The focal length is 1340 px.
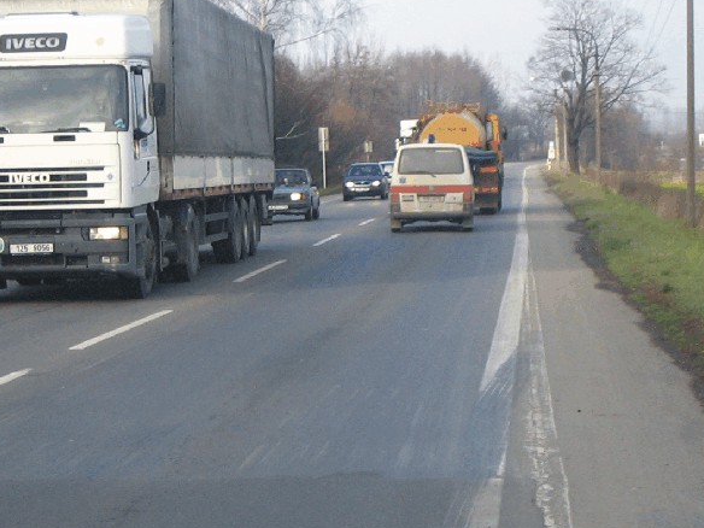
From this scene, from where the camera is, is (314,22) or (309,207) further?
(314,22)

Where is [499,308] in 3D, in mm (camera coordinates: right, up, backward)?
(1759, -517, -16288)

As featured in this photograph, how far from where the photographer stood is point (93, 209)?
52.4 ft

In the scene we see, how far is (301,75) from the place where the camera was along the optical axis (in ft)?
226

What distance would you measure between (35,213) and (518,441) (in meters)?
8.94

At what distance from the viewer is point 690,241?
81.4ft

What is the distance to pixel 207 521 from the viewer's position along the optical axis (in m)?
6.60

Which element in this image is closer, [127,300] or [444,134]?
[127,300]

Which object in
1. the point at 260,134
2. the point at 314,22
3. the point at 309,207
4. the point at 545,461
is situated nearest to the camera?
the point at 545,461

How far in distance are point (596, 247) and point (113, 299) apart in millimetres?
12492

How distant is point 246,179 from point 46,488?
55.6 ft

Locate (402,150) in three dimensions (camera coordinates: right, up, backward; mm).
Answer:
(1175, 2688, -31625)

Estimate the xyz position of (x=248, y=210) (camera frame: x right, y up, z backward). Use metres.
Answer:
(-1.92, 1.00, -24.90)

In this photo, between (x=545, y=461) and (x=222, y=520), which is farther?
(x=545, y=461)

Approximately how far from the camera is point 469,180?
31488mm

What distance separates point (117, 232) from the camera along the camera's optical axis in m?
16.0

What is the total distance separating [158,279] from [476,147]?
74.1 ft

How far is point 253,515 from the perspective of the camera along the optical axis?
6.72 metres

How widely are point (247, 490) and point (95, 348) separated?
5.65m

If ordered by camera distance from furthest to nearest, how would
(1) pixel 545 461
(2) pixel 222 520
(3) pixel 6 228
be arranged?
1. (3) pixel 6 228
2. (1) pixel 545 461
3. (2) pixel 222 520

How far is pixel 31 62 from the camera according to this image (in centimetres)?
1607

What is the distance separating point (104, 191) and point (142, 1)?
337cm

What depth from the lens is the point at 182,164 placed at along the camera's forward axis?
18.8 metres
